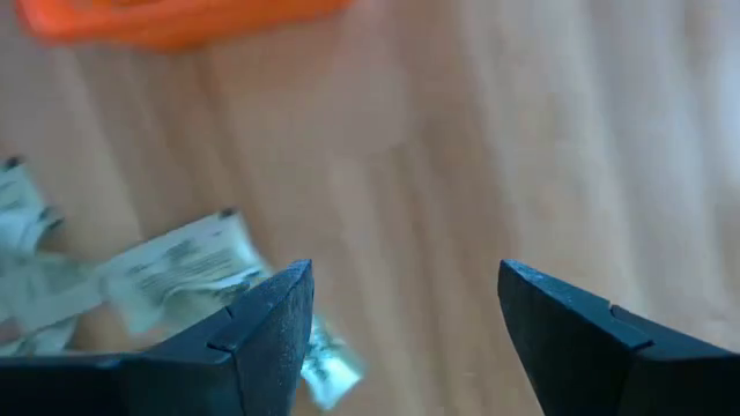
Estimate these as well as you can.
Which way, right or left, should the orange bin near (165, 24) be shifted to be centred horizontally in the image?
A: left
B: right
B
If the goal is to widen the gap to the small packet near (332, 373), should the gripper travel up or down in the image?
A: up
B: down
A
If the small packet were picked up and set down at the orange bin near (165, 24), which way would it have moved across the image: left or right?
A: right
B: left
B
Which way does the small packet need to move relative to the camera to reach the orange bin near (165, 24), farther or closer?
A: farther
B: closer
B
